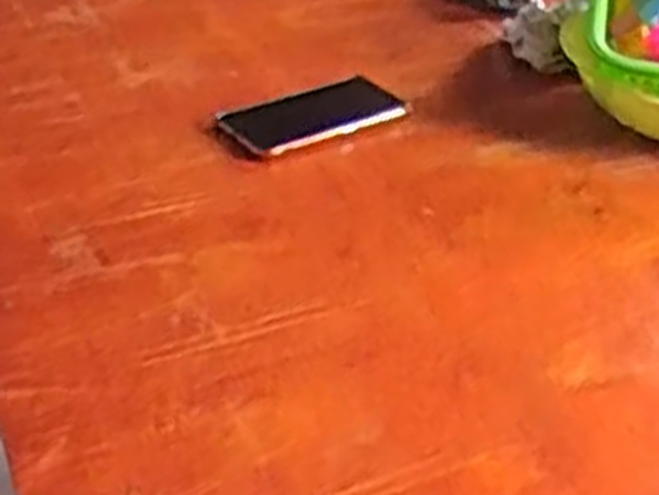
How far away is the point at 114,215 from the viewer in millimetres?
843

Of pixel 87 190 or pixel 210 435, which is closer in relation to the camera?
pixel 210 435

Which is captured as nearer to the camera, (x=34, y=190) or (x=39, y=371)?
(x=39, y=371)

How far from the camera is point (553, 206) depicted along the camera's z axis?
34.58 inches

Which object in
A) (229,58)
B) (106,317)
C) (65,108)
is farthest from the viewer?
(229,58)

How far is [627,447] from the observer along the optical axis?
66.0cm

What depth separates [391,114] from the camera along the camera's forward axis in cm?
100.0

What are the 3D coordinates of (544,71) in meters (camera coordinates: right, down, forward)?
(0.218, -0.179, 1.119)

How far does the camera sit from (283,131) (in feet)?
3.149

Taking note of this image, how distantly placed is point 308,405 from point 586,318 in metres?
0.214

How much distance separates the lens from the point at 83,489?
2.000ft

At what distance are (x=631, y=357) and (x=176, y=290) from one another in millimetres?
308

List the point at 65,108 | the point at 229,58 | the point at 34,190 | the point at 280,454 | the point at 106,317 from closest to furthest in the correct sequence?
the point at 280,454
the point at 106,317
the point at 34,190
the point at 65,108
the point at 229,58

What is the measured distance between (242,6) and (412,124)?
0.302m

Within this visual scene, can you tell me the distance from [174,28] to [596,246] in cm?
50.4

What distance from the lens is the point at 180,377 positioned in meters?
0.686

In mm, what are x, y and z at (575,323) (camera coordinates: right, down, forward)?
(167, 51, 757)

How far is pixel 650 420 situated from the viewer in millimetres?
682

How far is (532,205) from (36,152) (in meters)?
0.400

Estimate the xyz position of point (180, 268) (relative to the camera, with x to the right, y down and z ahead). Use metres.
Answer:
(-0.104, 0.015, 0.786)

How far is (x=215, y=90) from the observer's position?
1.018 metres

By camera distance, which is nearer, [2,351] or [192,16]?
[2,351]

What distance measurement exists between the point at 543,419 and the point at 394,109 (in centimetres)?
41.2
